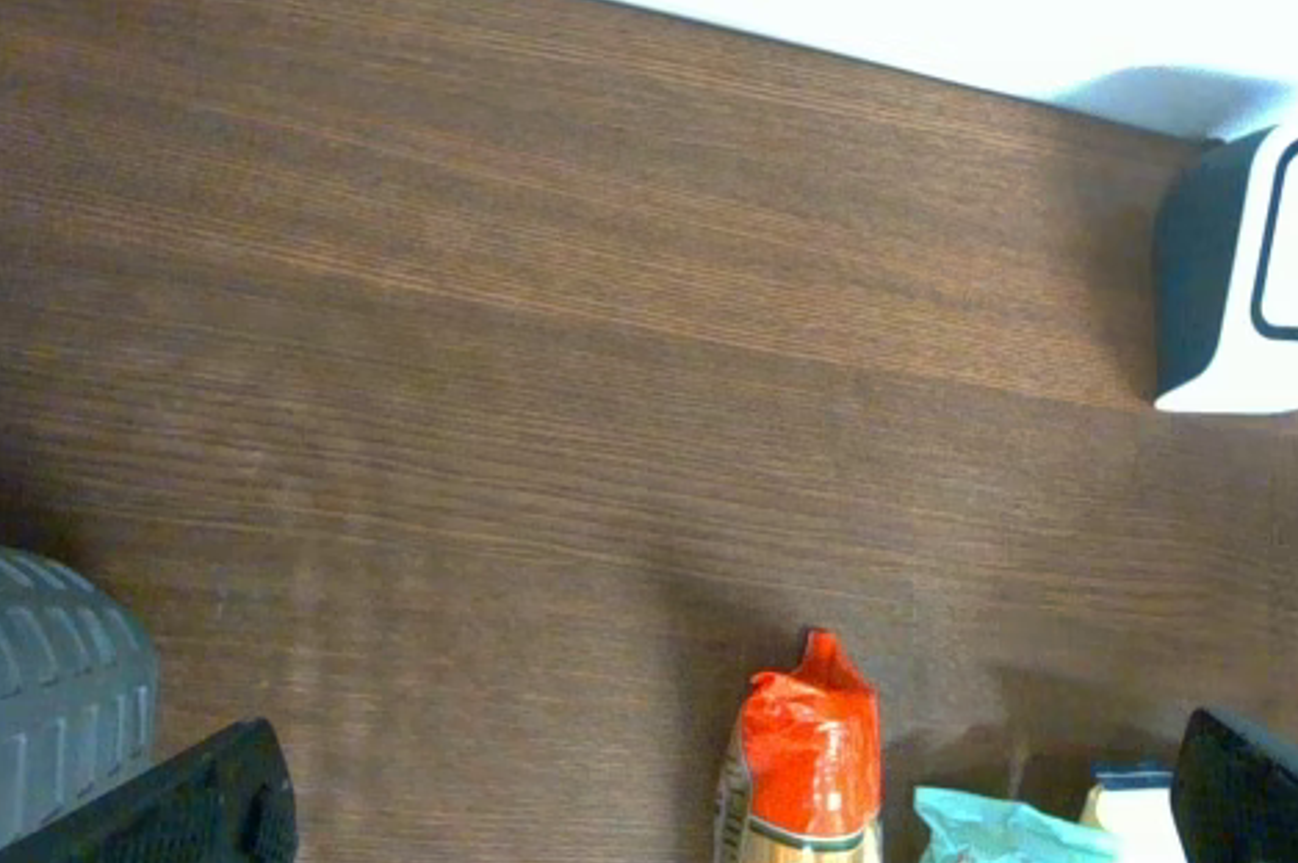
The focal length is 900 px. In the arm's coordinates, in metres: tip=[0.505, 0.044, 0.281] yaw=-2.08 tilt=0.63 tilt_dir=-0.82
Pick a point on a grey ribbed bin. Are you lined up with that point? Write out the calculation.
Grey ribbed bin: at (1, 656)
Going straight down, the gripper lands at: (581, 619)
Error right in the image ≈ -0.156 m
Error up in the image ≈ -0.004 m
Image right, in the arm's axes = (cos(yaw), sin(yaw)) = (cos(-2.08), sin(-2.08)) = (-0.487, -0.873)
Image up, in the arm's axes = (-sin(yaw), cos(yaw)) = (0.873, -0.487)
Move = error right × image right + error up × image up = -0.156 × (-0.487, -0.873) + (-0.004) × (0.873, -0.487) = (0.072, 0.138) m
Target = tip + move = (0.505, 0.044) + (0.072, 0.138) = (0.577, 0.182) m
Length of the move = √(0.072² + 0.138²) = 0.156 m
Lined up (within 0.02 m)? 0.156 ≥ 0.02, so no
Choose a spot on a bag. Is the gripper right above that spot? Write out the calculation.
Bag: at (801, 789)
Going straight down, the gripper lands at: (581, 619)
Error right in the image ≈ 0.079 m
Error up in the image ≈ -0.059 m
Image right, in the arm's axes = (cos(yaw), sin(yaw)) = (cos(-2.08), sin(-2.08)) = (-0.487, -0.873)
Image up, in the arm's axes = (-sin(yaw), cos(yaw)) = (0.873, -0.487)
Move = error right × image right + error up × image up = 0.079 × (-0.487, -0.873) + (-0.059) × (0.873, -0.487) = (-0.090, -0.040) m
Target = tip + move = (0.505, 0.044) + (-0.090, -0.040) = (0.415, 0.004) m
Length of the move = √((-0.090)² + (-0.040)²) = 0.098 m
Lined up (within 0.02 m)? 0.098 ≥ 0.02, so no
